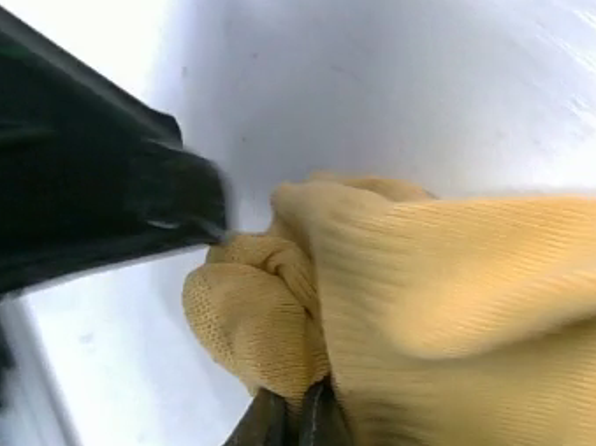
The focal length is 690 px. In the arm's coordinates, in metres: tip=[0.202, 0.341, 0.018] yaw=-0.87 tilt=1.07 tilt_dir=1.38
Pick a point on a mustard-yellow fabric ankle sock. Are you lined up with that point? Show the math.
Mustard-yellow fabric ankle sock: at (545, 362)
Where the gripper would land if lowered vertically: (328, 395)
Offset right in the image ≈ 0.059 m
Offset up in the image ≈ 0.017 m
Image right, in the arm's axes = (cos(yaw), sin(yaw)) = (cos(-0.87), sin(-0.87)) = (0.645, -0.764)
Image up, in the arm's axes = (-sin(yaw), cos(yaw)) = (0.764, 0.645)
Move = offset right * image right + offset up * image up = 0.059 * (0.645, -0.764) + 0.017 * (0.764, 0.645) = (0.051, -0.034) m
New position = tip + move = (0.202, 0.341) + (0.051, -0.034) = (0.253, 0.307) m
Distance to move = sqrt(0.051^2 + (-0.034)^2) = 0.061 m
Lined up (within 0.02 m)? 0.061 >= 0.02, so no
